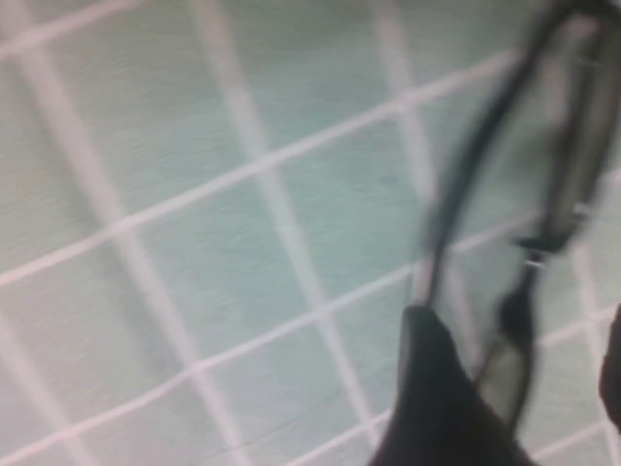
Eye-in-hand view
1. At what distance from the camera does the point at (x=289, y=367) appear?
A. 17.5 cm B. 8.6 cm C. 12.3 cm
A.
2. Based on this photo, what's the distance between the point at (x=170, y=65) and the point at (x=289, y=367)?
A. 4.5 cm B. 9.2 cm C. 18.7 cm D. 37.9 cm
B.
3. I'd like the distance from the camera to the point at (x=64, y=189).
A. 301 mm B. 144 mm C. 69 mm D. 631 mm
B.
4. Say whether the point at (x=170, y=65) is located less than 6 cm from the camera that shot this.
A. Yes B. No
B.
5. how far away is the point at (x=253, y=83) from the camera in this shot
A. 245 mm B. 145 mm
B.
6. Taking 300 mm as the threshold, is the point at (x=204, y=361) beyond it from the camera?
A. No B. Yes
A.
